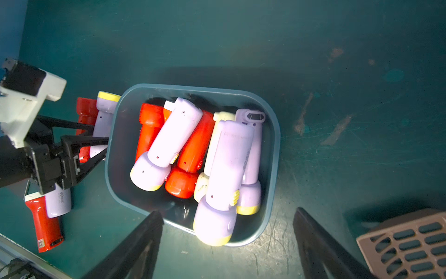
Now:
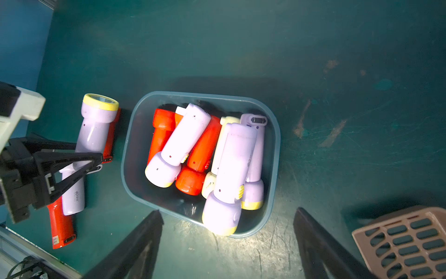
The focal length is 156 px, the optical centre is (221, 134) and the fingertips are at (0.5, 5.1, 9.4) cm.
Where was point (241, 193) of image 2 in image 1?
[237, 199]
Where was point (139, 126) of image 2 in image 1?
[124, 122]
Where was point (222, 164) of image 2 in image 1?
[214, 166]
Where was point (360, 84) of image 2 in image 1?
[368, 75]
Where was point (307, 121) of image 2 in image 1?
[309, 116]
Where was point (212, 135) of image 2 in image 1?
[205, 132]
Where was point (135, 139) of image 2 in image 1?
[120, 136]
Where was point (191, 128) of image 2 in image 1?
[180, 125]
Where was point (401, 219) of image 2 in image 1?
[410, 224]
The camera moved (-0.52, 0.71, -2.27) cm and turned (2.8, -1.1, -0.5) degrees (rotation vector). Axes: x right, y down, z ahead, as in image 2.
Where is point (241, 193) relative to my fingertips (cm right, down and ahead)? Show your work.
Match in image 1: (237, 199)
Lens distortion: small
Corrected for the turn = (237, 199) rotated by (-2.8, 1.1, 0.5) degrees = (240, 208)
Parallax in y = 208 - 193 = 15 px
Pixels from centre = 208 - 134 = 74 px
Depth = (focal length * move down - pixels from centre * move ahead) / parallax = (156 * 0.71 - 74 * (-2.27)) / 15 = (110.76 - (-167.98)) / 15 = 278.74 / 15 = 18.6 cm
Right of the camera ~ 2.4 cm
Down from the camera ~ 6.5 cm
Offset = (right, down, depth) - fingertips = (2.4, 6.5, 18.6) - (0.5, 5.1, 9.4) = (1.9, 1.4, 9.2) cm
Between the fingers? no
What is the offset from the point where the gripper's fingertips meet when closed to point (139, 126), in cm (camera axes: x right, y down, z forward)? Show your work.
Match in image 1: (124, 122)
Lens distortion: small
Corrected for the turn = (124, 122) rotated by (-2.8, 1.1, 0.5) degrees = (128, 129)
Parallax in x = 128 - 139 = -11 px
Pixels from centre = 128 - 221 = -93 px
Depth = (focal length * move right - pixels from centre * move ahead) / parallax = (156 * (-0.52) - (-93) * (-2.27)) / (-11) = (-81.12 - 211.11) / (-11) = -292.23 / (-11) = 26.6 cm
Right of the camera ~ -14.2 cm
Down from the camera ~ -1.3 cm
Offset = (right, down, depth) - fingertips = (-14.2, -1.3, 26.6) - (0.5, 5.1, 9.4) = (-14.7, -6.4, 17.2) cm
Between the fingers? no
